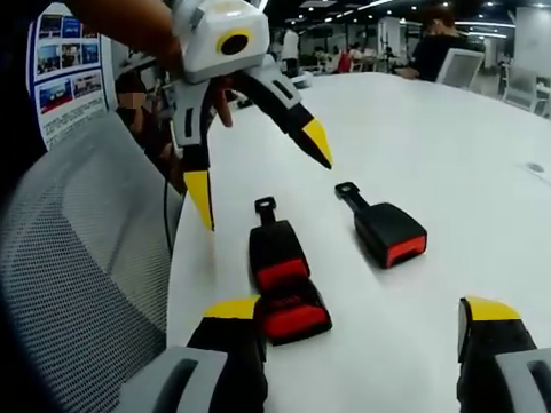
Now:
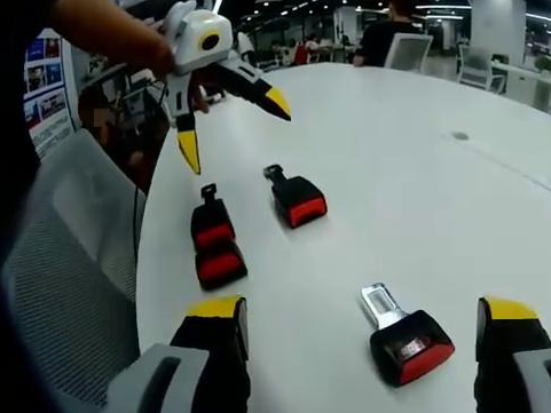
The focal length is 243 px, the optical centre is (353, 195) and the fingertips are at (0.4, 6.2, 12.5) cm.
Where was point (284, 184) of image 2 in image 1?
[370, 212]
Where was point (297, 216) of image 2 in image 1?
[394, 256]
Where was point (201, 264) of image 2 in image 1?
[267, 314]
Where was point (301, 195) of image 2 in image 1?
[400, 230]
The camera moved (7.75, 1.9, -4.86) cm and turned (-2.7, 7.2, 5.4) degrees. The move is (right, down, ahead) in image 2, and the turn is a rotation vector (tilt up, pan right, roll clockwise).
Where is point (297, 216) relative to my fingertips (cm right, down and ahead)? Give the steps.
In image 1: (394, 256)
Lens distortion: small
With the camera's turn undone = (394, 256) rotated by (2.7, -7.2, -5.4) degrees = (368, 241)
Parallax in x = 368 − 297 = 71 px
Pixels from centre = 368 − 353 = 15 px
Depth = (focal length × move right − pixels from centre × move ahead) ÷ parallax = (243 × 7.75 − 15 × (-4.86)) ÷ 71 = (1883.25 − (-72.9)) ÷ 71 = 1956.15 ÷ 71 = 27.6 cm
Right of the camera ≈ -6.5 cm
Down from the camera ≈ 2.5 cm
From the fingertips = (right, down, depth) − fingertips = (-6.5, 2.5, 27.6) − (0.4, 6.2, 12.5) = (-6.9, -3.7, 15.1) cm
Between the fingers? no
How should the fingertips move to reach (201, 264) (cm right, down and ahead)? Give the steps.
In image 1: (267, 314)
Lens distortion: large, but it mostly cancels out here
With the camera's turn undone = (267, 314) rotated by (2.7, -7.2, -5.4) degrees = (245, 315)
Parallax in y = 315 − 264 = 51 px
Pixels from centre = 315 − 195 = 120 px
Depth = (focal length × move down − pixels from centre × move ahead) ÷ parallax = (243 × 1.9 − 120 × (-4.86)) ÷ 51 = (461.7 − (-583.2)) ÷ 51 = 1044.9 ÷ 51 = 20.5 cm
Right of the camera ≈ -15.6 cm
Down from the camera ≈ 7.1 cm
From the fingertips = (right, down, depth) − fingertips = (-15.6, 7.1, 20.5) − (0.4, 6.2, 12.5) = (-16.0, 0.9, 8.0) cm
Between the fingers? no
